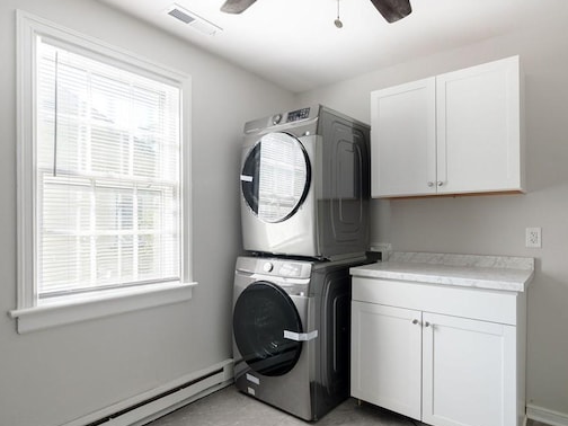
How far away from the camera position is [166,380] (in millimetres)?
2277

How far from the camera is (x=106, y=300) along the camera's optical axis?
199 cm

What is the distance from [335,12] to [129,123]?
1375mm

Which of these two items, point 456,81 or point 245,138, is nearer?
point 456,81

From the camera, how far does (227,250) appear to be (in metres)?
2.71

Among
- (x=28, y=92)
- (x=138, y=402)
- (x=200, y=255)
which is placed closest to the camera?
(x=28, y=92)

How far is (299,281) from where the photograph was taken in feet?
7.04

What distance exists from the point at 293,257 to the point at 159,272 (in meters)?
0.87

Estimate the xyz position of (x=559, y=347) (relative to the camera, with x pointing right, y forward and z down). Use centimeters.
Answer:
(161, 200, 79)

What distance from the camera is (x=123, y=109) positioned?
7.12 feet

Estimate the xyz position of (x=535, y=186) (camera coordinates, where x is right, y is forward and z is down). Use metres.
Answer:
(1.54, 2.12, -0.16)

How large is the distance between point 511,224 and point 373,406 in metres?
1.45

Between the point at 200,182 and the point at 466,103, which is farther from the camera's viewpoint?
the point at 200,182

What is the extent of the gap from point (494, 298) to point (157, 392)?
1.99 metres

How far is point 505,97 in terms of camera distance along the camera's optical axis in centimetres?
192

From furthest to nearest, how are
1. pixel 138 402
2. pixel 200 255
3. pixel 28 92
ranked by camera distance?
pixel 200 255 > pixel 138 402 > pixel 28 92

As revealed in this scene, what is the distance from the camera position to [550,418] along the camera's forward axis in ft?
6.57

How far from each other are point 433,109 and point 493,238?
912 millimetres

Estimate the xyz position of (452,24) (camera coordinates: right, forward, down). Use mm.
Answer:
(1027, 2160, -1146)

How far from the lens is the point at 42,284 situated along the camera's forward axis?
1.83 metres

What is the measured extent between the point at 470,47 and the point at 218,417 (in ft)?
9.55

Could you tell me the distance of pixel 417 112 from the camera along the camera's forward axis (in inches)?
87.8
